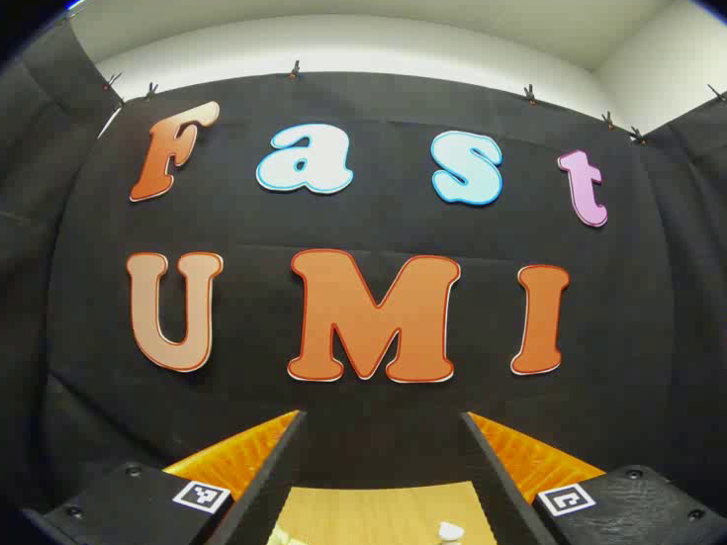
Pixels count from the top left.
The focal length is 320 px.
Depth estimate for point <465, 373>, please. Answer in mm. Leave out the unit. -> 650
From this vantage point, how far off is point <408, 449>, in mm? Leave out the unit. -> 634
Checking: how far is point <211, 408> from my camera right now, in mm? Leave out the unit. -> 643
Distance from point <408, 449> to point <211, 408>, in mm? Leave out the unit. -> 495
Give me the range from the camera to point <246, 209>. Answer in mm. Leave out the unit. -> 700
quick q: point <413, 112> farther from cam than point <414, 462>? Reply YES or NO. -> YES
